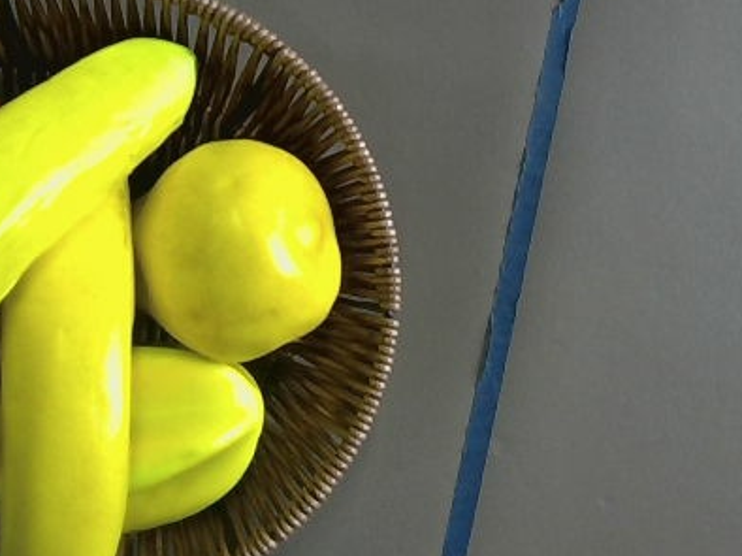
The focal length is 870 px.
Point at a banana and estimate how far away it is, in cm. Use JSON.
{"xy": [68, 311], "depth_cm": 24.6}
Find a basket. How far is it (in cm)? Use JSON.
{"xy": [31, 19], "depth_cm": 31.5}
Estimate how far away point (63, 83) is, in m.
0.255
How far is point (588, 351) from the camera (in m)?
0.366
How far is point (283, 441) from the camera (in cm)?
32.5
